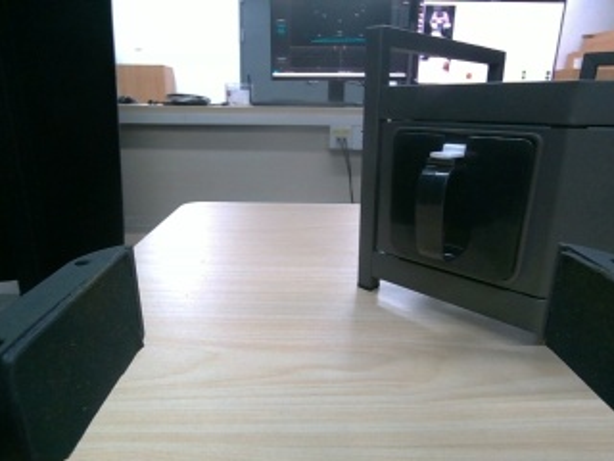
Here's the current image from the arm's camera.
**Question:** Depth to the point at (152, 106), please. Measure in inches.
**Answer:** In camera coordinates, the point at (152, 106) has a depth of 60.5 inches.

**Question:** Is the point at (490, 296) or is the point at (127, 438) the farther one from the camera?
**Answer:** From the camera's viewpoint, the farther of the point at (490, 296) and the point at (127, 438) is the point at (490, 296).

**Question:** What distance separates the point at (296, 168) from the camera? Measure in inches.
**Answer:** From where the picture was taken, the point at (296, 168) is about 63.8 inches away.

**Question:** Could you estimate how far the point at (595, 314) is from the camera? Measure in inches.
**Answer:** The camera is separated from the point at (595, 314) by 3.2 inches.

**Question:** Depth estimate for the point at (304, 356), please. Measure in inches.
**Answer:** The distance from the camera to the point at (304, 356) is 8.5 inches.

